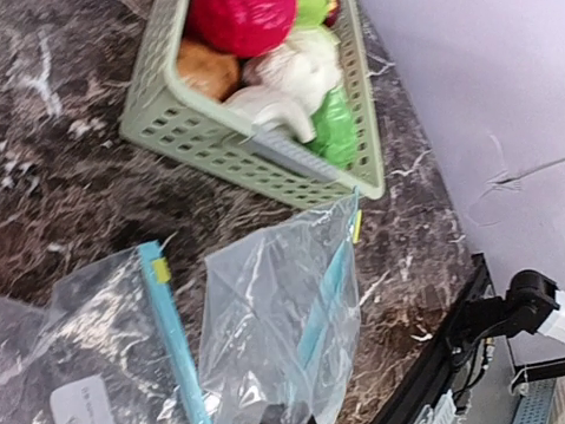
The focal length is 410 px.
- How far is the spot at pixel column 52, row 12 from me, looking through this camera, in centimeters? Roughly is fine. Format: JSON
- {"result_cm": 24}
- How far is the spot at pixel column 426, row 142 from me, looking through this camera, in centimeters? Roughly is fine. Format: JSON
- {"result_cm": 70}
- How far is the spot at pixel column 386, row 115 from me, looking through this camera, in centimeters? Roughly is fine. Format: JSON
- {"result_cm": 60}
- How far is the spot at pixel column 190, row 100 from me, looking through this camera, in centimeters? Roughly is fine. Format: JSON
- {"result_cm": 21}
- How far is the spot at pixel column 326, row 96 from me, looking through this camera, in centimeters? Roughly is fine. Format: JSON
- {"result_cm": 26}
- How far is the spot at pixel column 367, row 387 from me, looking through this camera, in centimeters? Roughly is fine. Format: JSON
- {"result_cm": 38}
